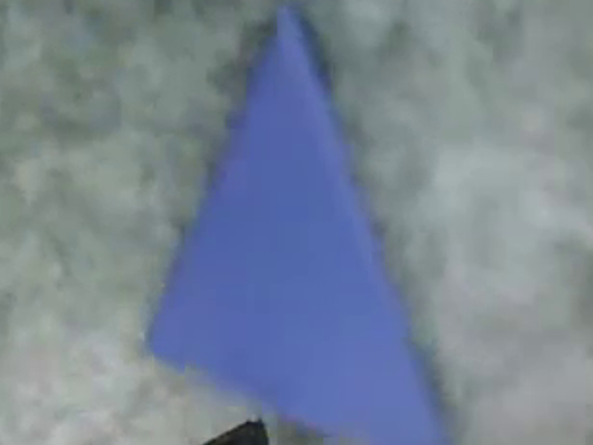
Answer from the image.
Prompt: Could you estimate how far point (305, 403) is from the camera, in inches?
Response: Somewhere near 5.0 inches.

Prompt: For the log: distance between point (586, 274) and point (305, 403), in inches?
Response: About 1.8 inches, straight-line.

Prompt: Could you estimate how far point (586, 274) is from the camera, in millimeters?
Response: I'd estimate 122 millimeters.

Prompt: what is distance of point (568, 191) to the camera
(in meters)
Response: The depth is 0.118 meters.

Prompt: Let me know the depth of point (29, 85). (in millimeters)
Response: Around 116 millimeters.

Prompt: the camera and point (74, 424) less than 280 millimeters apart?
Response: Yes.

